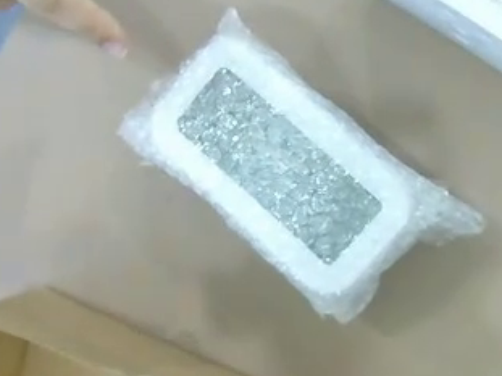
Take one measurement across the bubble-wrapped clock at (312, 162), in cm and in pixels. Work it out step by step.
Physical size ≈ 7.8 cm
Endpoints: (247, 237), (351, 118)
Size in pixels = √((351 - 247)² + (237 - 118)²) = 158 px
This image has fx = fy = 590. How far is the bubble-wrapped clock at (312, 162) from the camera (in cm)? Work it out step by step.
Distance from the camera = focal length · physical size / size in pixels = 590 · 7.8 / 158 = 29.1 cm
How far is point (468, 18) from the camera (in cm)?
25.1
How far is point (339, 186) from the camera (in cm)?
28.2
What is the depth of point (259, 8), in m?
0.332
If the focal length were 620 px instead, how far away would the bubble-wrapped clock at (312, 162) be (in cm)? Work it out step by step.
Distance from the camera = focal length · physical size / size in pixels = 620 · 7.8 / 158 = 30.6 cm
